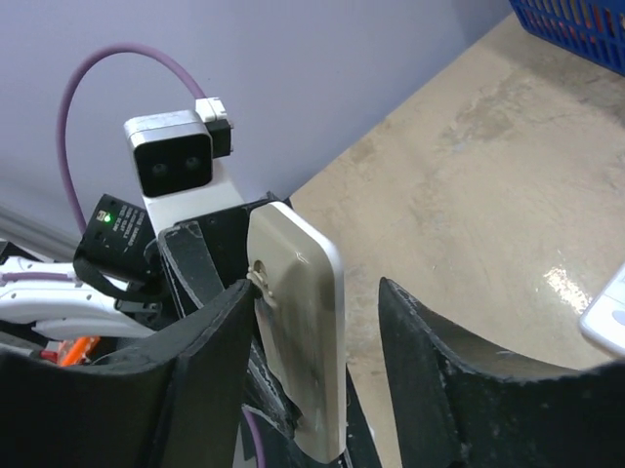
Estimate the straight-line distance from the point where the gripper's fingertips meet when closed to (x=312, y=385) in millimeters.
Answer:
41

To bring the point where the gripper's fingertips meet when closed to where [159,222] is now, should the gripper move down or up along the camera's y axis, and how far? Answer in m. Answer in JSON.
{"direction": "up", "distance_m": 0.028}

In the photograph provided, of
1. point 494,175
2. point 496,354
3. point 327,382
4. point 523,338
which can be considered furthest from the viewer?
point 494,175

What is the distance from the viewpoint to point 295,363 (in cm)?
15.2

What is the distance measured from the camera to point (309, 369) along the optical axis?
14.8 centimetres

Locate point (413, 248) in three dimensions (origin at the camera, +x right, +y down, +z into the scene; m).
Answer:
(0.112, 0.010, 0.461)

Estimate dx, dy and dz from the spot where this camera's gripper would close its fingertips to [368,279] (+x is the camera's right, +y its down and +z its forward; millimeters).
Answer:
(62, 31, 332)

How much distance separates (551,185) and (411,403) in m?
0.382

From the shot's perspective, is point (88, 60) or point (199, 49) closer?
point (88, 60)

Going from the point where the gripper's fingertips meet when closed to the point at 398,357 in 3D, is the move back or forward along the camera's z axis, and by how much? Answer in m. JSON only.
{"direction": "back", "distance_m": 0.043}

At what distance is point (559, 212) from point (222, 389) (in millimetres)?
388

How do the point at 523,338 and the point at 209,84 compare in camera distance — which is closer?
the point at 523,338

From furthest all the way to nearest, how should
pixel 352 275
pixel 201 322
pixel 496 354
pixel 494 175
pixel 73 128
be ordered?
pixel 73 128 > pixel 352 275 > pixel 494 175 > pixel 201 322 > pixel 496 354

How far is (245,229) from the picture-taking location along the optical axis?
0.233 metres

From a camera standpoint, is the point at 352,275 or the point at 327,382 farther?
the point at 352,275

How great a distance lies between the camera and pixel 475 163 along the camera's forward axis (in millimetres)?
464

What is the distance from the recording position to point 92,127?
551mm

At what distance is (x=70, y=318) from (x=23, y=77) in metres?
0.324

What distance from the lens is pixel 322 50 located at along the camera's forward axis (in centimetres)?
55.9

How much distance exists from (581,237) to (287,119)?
44.1 centimetres

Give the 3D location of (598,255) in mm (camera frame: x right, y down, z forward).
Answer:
(246, 14, 337)

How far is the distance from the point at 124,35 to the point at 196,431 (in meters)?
0.555

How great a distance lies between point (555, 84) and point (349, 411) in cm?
44.5

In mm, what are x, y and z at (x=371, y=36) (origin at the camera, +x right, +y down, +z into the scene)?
(76, -300, 562)

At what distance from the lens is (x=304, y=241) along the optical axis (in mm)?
125

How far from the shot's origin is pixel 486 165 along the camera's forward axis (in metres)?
0.453

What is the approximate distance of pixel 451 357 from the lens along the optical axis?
0.236ft
